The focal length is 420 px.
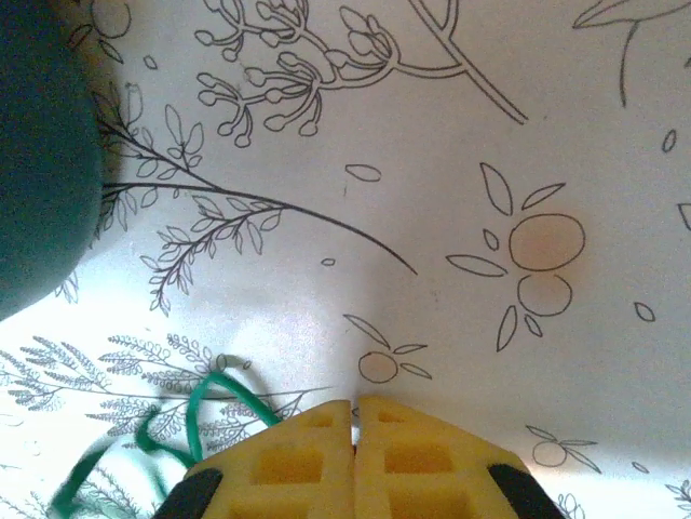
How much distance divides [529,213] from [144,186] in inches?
3.12

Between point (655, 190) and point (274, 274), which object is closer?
point (655, 190)

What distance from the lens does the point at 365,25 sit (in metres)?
0.072

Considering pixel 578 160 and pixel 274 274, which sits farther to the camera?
pixel 274 274

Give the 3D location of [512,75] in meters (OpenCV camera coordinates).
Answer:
(0.027, -0.030, 0.069)

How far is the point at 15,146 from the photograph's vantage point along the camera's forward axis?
0.063 m

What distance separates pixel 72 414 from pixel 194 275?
0.217 feet

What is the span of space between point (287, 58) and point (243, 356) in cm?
6.5

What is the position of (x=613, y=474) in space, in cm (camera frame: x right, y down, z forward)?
(5.5, 4.4, 8.6)

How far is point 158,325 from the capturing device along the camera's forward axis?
4.06 inches

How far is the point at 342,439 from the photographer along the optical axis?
7.2 cm

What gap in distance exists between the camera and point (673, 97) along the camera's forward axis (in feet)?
0.211

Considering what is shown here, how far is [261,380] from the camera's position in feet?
0.329

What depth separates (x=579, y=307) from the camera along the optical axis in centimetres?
7.7

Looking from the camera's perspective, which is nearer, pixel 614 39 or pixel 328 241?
pixel 614 39

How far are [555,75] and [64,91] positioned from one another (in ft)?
0.276

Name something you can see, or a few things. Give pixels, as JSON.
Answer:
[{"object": "green cable", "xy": [193, 418]}]

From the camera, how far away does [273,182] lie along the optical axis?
8.4 cm
